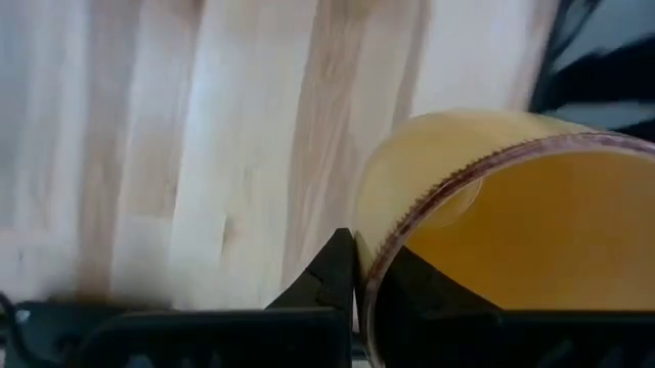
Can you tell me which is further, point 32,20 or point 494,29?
point 494,29

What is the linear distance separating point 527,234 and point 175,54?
0.279 meters

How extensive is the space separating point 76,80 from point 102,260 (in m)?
0.143

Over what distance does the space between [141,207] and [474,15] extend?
1.255ft

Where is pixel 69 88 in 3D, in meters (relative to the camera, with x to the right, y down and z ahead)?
(-0.200, -0.076, 0.251)

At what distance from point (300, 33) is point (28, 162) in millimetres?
240

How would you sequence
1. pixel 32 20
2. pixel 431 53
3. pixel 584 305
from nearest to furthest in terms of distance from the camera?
pixel 584 305 → pixel 32 20 → pixel 431 53

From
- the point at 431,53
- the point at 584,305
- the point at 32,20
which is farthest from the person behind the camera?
the point at 431,53

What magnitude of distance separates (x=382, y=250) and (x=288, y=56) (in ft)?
0.862

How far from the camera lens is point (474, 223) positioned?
14.5 centimetres

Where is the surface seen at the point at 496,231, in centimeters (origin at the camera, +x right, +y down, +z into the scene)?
(7.1, 1.9, 14.1)

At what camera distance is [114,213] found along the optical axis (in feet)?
0.876

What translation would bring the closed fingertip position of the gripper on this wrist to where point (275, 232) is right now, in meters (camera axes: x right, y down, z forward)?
(-0.061, 0.023, 0.199)

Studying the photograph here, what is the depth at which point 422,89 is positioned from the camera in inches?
13.53

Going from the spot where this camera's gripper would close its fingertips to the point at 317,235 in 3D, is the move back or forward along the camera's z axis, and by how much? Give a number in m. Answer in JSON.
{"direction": "forward", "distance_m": 0.210}

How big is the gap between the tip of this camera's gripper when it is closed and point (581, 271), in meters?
0.086

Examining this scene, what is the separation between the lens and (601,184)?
0.111 metres

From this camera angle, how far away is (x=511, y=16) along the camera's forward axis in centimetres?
36.9

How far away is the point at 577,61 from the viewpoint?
0.350m

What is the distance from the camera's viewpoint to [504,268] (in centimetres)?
13.7

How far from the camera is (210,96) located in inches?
11.04

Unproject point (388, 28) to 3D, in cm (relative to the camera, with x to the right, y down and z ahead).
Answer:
(5.7, -15.8, 32.7)

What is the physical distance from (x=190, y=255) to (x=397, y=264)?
0.833 ft

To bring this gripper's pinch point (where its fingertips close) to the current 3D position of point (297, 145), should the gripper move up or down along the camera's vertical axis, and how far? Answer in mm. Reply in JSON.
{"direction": "up", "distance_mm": 58}

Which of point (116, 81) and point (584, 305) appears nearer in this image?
point (584, 305)

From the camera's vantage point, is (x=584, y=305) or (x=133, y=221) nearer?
(x=584, y=305)

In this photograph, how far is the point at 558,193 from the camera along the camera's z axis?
12.4 centimetres
